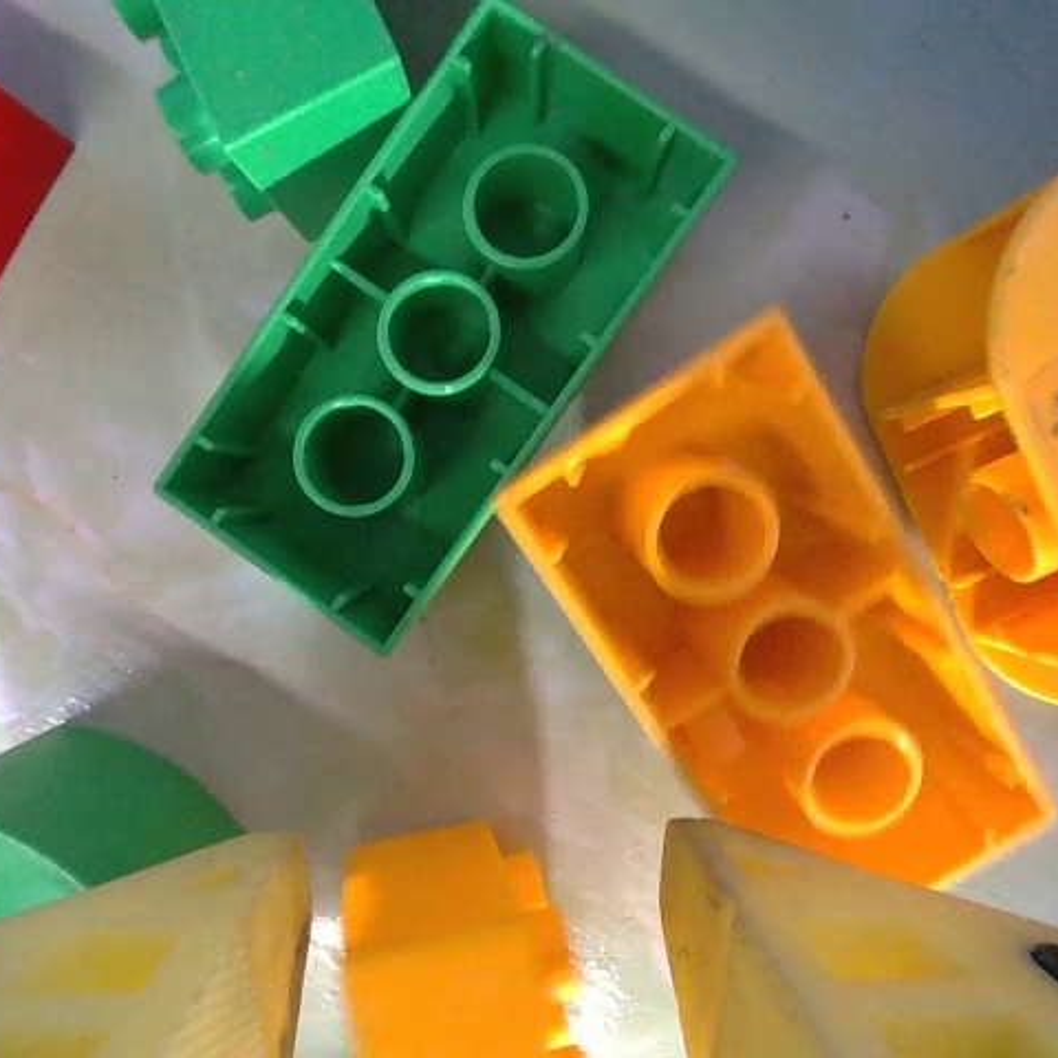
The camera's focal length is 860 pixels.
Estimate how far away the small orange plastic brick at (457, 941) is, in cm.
9.9
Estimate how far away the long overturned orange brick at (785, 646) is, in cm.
8.9
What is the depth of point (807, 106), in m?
0.108
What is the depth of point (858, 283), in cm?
10.9
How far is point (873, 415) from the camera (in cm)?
10.7
